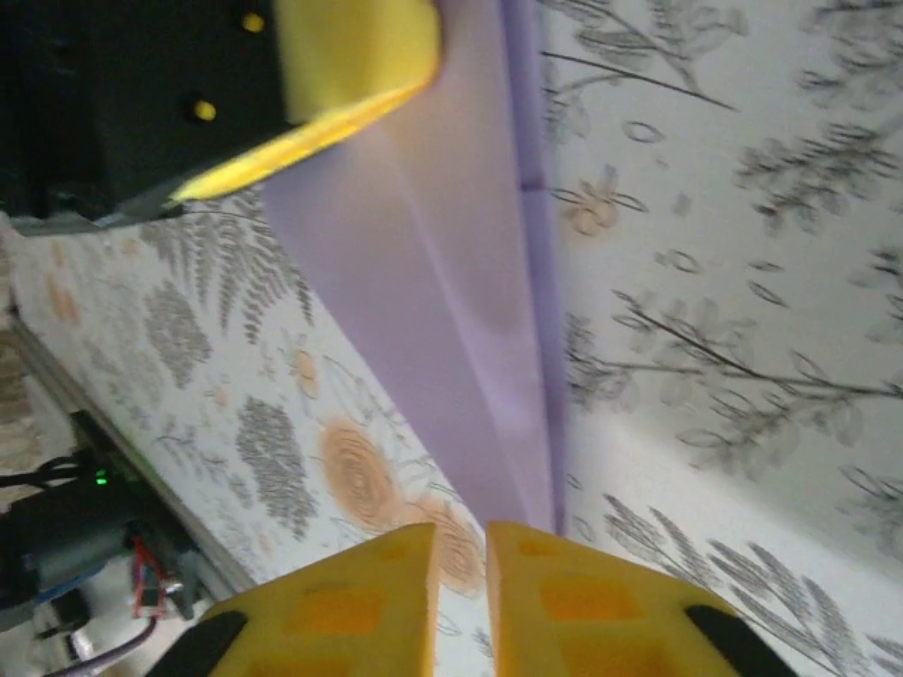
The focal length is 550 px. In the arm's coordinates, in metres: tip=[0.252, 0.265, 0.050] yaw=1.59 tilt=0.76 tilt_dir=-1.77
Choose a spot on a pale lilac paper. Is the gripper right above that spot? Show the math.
Pale lilac paper: pixel (405, 222)
Going straight down, the gripper lands at: (583, 460)
Offset right in the image ≈ -0.051 m
Offset up in the image ≈ 0.049 m
Image right, in the arm's axes = (cos(yaw), sin(yaw)) = (cos(1.59), sin(1.59)) = (-0.019, 1.000)
Image up, in the arm's axes = (-sin(yaw), cos(yaw)) = (-1.000, -0.019)
Move = offset right * image right + offset up * image up = -0.051 * (-0.019, 1.000) + 0.049 * (-1.000, -0.019) = (-0.048, -0.052) m
New position = tip + move = (0.252, 0.265) + (-0.048, -0.052) = (0.204, 0.213) m
Length of the move = sqrt((-0.048)^2 + (-0.052)^2) = 0.071 m
Lined up (within 0.02 m)? 0.071 >= 0.02, so no
